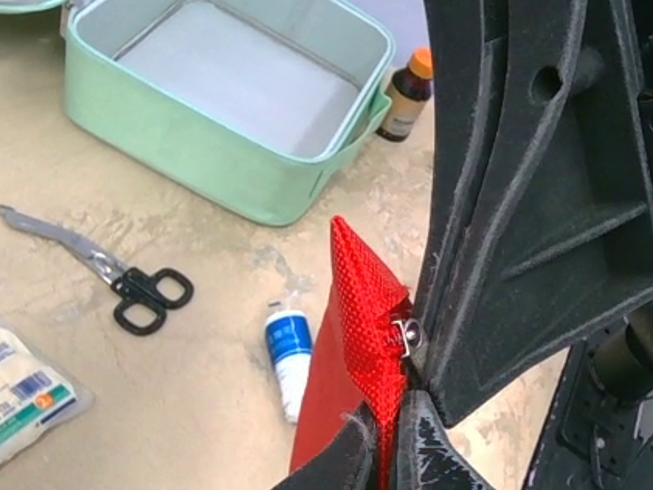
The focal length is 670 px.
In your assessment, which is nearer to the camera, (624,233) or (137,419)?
(624,233)

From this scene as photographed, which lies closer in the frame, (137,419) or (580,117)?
(580,117)

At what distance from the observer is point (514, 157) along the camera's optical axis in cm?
15.2

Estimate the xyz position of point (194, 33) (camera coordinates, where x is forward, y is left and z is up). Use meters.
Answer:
(0.710, 0.126, 0.209)

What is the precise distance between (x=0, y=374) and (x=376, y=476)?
394mm

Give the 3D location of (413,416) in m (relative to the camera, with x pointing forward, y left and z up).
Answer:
(0.124, -0.017, -0.033)

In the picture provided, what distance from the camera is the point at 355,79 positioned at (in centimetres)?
74.0

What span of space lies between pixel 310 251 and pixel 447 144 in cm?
42.9

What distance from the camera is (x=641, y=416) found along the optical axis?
583 mm

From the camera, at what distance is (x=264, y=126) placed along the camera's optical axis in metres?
0.659

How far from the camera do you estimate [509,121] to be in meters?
0.157

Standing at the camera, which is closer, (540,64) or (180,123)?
(540,64)

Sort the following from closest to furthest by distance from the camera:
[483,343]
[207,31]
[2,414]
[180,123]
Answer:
1. [483,343]
2. [2,414]
3. [180,123]
4. [207,31]

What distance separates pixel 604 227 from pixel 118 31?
22.16 inches

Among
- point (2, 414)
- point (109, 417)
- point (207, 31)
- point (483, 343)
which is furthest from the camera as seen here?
point (207, 31)

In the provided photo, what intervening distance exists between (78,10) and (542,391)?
0.495 m

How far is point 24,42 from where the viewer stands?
0.636 meters

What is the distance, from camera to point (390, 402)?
0.417 feet

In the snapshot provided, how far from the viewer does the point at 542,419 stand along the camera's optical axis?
0.563 meters

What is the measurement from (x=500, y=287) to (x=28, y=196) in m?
0.469

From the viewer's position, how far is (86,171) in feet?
1.873

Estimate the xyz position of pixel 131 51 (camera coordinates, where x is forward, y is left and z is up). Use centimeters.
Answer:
(66.1, 17.4, 17.5)

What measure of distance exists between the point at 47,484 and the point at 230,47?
18.09 inches
